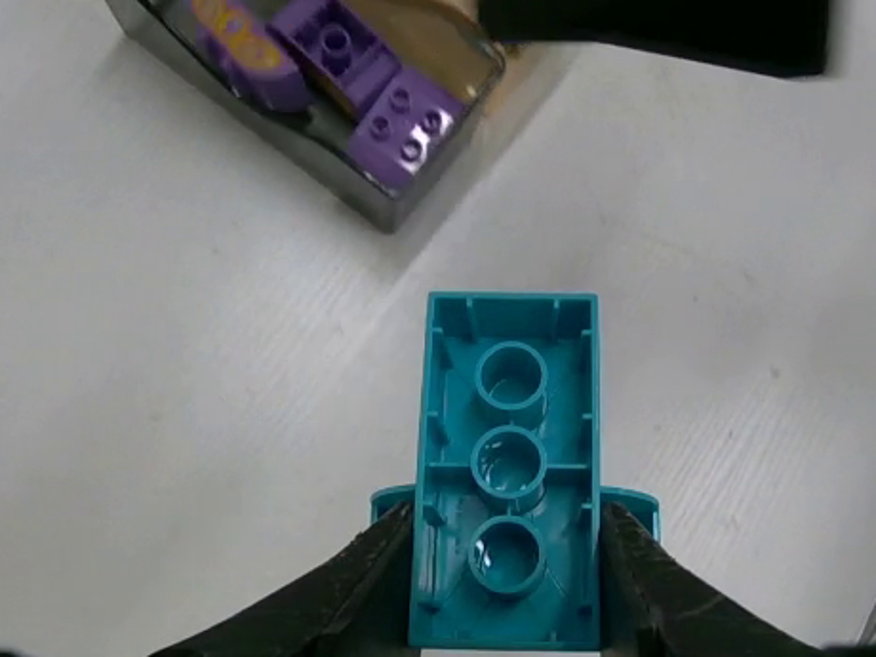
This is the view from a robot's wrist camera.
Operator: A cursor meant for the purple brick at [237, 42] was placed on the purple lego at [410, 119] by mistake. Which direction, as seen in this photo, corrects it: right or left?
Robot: left
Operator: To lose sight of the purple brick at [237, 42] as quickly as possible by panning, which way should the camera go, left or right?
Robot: right
